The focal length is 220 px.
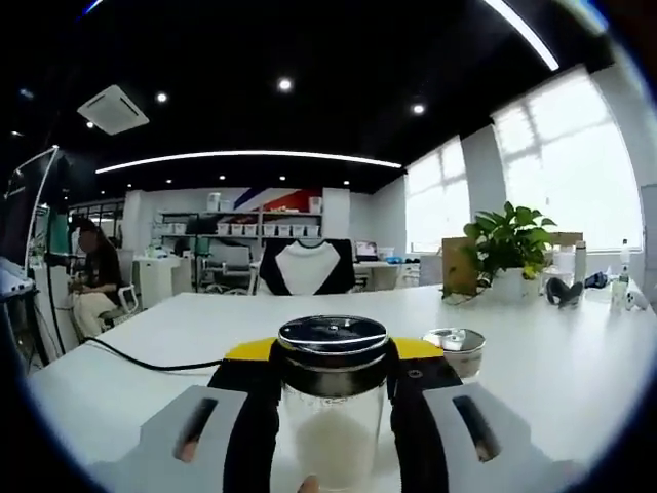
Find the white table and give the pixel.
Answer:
(575,359)

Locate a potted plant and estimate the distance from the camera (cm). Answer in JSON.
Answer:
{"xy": [508, 247], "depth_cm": 57.8}

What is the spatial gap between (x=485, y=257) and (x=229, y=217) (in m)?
5.193

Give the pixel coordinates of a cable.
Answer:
(146,365)

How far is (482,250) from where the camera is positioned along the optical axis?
0.674m

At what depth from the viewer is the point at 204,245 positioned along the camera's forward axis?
10.508 ft

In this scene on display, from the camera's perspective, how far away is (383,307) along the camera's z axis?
706mm

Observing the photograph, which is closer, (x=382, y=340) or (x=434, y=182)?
(x=382, y=340)

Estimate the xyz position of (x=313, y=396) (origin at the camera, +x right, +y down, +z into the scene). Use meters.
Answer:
(-0.010, 0.069, 0.079)

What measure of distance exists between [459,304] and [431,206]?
3.148m

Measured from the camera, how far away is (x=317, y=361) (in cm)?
7.9

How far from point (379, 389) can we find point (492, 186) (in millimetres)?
2883

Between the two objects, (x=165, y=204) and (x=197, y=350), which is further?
(x=165, y=204)

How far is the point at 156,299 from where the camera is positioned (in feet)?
7.235

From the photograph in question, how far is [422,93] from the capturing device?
2178 millimetres

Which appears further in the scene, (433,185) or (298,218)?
(298,218)

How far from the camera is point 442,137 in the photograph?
2.900m

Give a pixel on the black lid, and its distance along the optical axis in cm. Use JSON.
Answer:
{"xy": [333, 337], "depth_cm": 9.2}

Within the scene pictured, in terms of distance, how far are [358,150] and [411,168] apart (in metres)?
1.134

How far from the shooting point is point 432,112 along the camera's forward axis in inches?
100.23

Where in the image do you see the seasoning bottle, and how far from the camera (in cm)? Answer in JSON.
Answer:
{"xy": [333, 411], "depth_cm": 7.6}

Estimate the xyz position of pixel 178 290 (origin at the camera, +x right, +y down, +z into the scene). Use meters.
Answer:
(-2.607, 0.764, 2.816)
